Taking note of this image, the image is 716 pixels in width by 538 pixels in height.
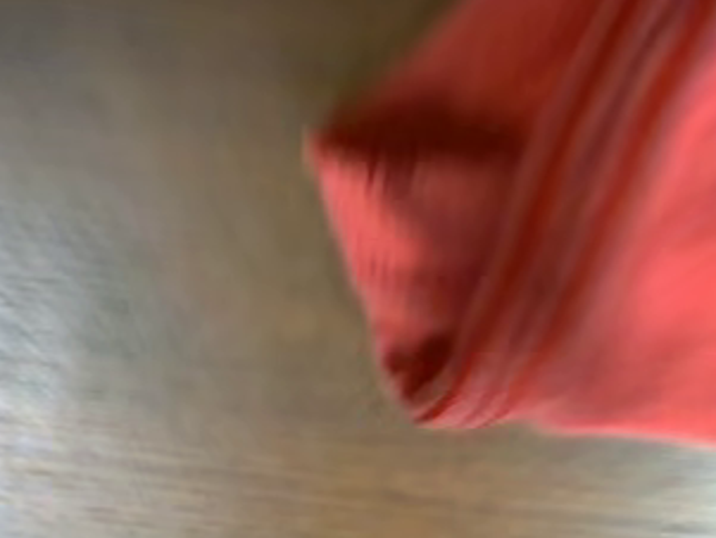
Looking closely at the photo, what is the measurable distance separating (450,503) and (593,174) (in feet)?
0.185

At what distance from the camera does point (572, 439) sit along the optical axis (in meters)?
0.108

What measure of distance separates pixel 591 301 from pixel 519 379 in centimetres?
1.5

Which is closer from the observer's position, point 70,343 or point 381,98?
point 381,98

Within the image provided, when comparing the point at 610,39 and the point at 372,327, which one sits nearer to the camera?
the point at 610,39

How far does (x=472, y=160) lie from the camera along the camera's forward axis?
3.61 inches

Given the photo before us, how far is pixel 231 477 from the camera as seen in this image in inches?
4.74

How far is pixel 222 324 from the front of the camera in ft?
0.353

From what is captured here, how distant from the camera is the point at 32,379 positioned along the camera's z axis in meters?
0.117

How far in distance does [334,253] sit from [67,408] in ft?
0.157

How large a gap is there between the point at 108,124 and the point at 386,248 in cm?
3.5

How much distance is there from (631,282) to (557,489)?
1.44 inches

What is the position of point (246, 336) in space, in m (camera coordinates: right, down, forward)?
(-0.014, 0.009, 0.108)

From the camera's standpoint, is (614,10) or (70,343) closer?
(614,10)

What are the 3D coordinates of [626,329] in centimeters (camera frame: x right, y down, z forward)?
(3.5, 0.8, 9.7)

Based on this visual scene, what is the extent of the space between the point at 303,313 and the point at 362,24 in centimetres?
3.8

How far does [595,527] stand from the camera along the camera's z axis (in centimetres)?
11.4

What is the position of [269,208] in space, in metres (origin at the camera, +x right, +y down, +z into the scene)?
(-0.010, -0.007, 0.099)

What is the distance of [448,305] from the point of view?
100 mm

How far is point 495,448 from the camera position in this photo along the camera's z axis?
0.110m

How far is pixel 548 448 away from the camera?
0.357 ft
